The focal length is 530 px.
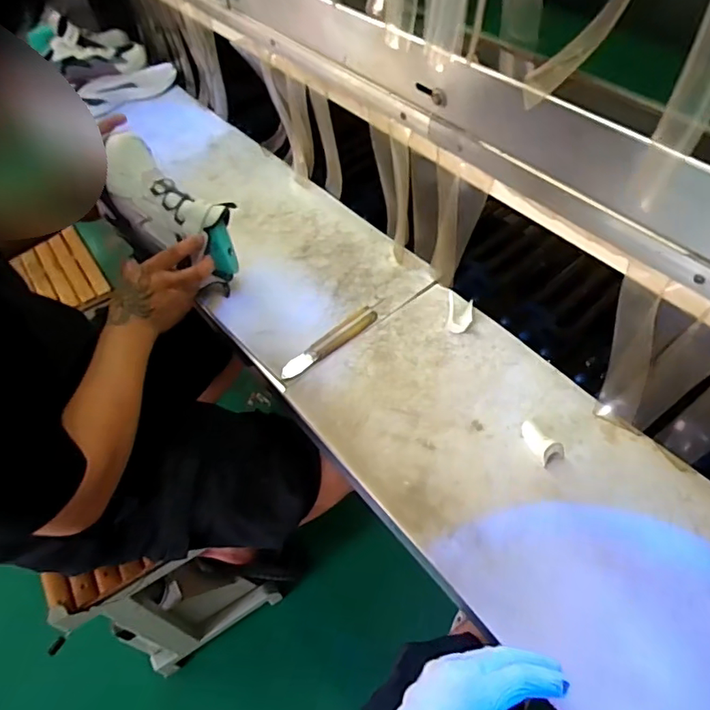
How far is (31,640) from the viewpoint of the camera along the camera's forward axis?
898 millimetres

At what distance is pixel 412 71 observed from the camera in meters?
0.634

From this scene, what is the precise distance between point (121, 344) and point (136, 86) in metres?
0.873

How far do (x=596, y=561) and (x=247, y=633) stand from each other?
0.931 metres

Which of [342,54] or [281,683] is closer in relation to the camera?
[342,54]

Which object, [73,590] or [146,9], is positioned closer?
[73,590]

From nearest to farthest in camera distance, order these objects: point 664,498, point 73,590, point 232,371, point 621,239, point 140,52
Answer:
point 621,239 < point 664,498 < point 73,590 < point 232,371 < point 140,52

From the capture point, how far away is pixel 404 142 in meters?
0.714

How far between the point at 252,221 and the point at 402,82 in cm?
40.8

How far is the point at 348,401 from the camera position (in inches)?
27.49

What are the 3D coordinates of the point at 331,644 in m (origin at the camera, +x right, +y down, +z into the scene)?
(-0.052, 0.678, 1.253)

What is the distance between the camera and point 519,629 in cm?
52.1

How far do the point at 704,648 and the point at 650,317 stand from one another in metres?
0.327

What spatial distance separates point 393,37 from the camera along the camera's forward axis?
1.985 ft

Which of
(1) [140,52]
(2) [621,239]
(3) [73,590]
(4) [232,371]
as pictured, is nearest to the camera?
(2) [621,239]

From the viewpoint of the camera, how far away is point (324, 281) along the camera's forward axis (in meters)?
0.868

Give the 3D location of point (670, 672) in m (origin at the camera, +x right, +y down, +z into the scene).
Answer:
(0.302, 0.303, 0.493)

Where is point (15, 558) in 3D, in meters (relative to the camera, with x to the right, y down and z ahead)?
(-0.456, 0.275, 0.745)

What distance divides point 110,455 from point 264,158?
2.299 feet

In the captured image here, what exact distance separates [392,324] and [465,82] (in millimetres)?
330

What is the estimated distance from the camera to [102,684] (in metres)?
1.077

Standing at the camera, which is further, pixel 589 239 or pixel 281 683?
pixel 281 683

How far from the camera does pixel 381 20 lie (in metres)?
0.624
